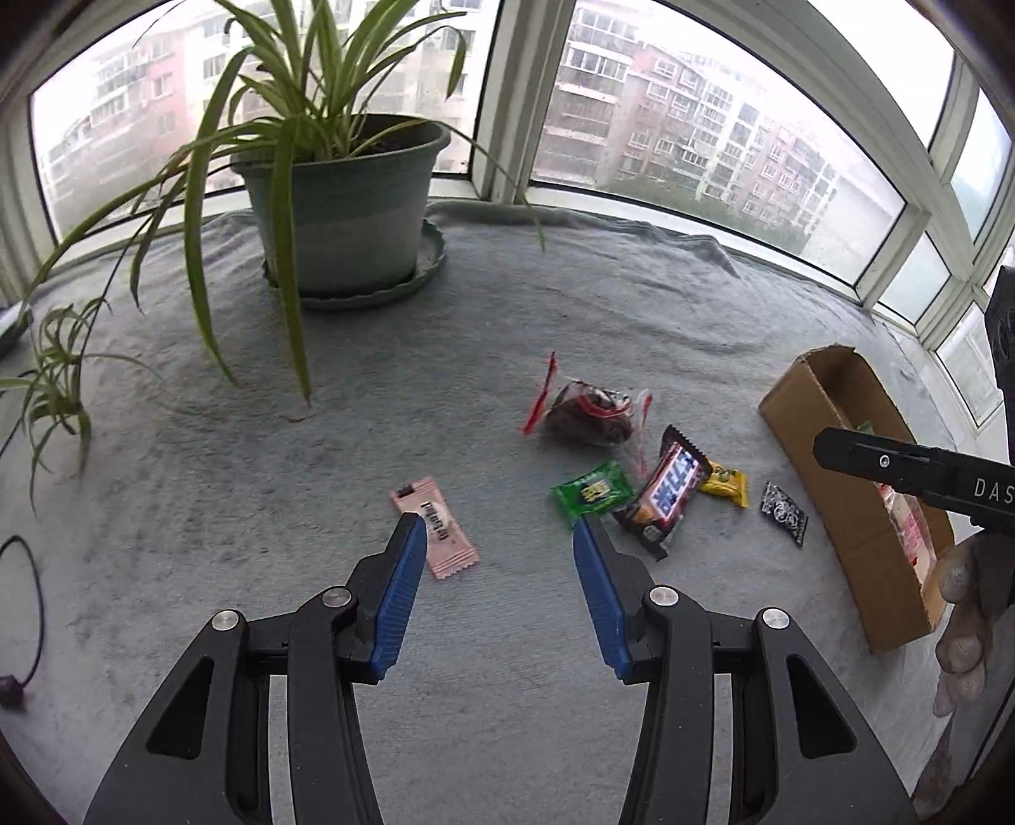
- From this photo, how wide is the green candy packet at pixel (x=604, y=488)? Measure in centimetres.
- 2.3 centimetres
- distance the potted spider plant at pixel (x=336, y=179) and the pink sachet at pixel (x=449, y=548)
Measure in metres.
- 0.202 metres
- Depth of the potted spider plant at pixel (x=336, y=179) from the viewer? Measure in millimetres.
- 169 millimetres
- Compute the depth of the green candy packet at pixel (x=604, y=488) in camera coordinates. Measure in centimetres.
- 20.5 centimetres
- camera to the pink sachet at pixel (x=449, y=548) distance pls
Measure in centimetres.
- 17.5 centimetres
